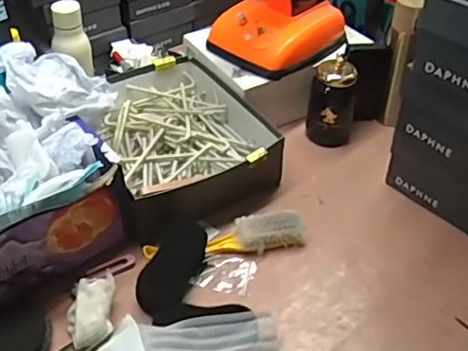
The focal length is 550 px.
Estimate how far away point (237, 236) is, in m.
0.755
